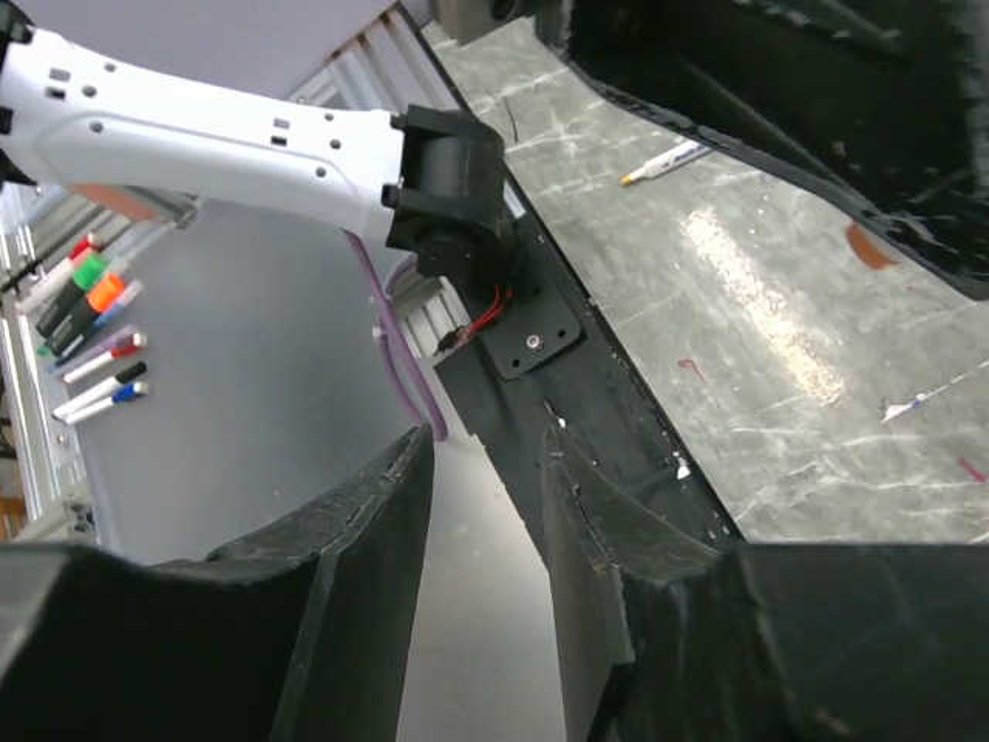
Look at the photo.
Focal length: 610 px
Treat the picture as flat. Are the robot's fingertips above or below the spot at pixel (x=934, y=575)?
above
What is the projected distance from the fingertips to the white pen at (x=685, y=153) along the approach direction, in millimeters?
~326 mm
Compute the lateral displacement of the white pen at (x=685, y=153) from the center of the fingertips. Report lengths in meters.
0.134 m right
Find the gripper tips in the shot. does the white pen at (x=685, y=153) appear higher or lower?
higher
